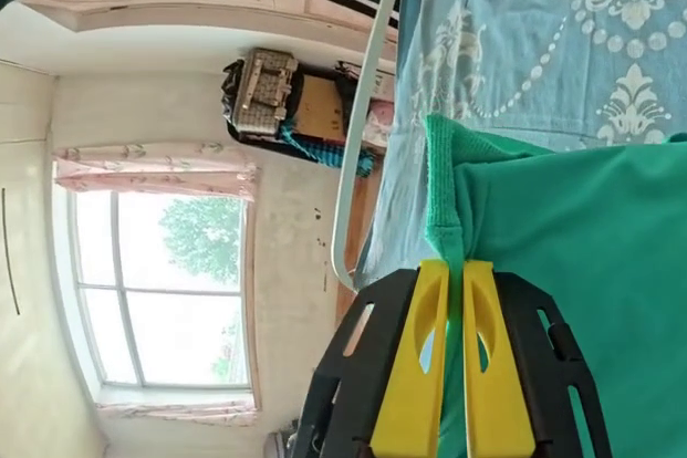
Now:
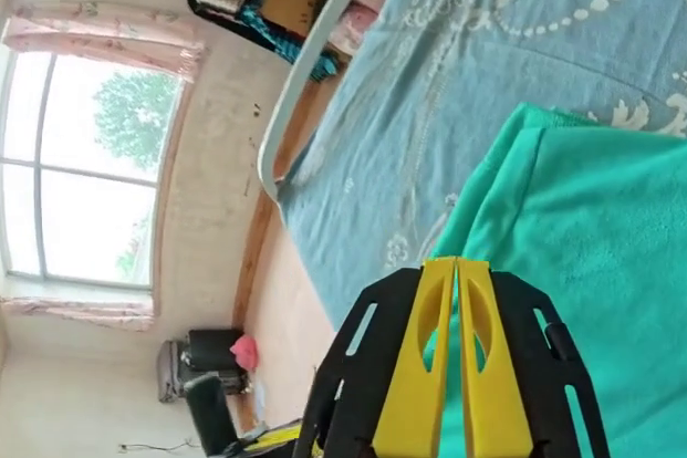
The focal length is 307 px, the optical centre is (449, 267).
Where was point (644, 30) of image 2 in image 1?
[569, 81]
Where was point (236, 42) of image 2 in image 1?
[282, 159]
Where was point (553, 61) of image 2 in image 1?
[517, 132]
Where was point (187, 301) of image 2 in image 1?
[286, 394]
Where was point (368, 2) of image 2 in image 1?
[385, 97]
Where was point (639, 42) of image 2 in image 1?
[569, 93]
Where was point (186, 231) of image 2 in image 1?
[276, 331]
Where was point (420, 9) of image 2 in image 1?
[421, 110]
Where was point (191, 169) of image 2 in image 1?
[271, 276]
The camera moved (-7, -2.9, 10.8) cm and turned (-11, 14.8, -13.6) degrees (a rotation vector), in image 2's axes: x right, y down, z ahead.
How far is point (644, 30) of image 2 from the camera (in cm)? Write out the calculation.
In image 1: (569, 81)
Lens distortion: too large to triangulate
Estimated depth ≈ 22.3 cm
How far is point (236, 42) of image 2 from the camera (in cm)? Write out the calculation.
In image 1: (282, 159)
Lens distortion: too large to triangulate
Estimated depth ≈ 196.7 cm
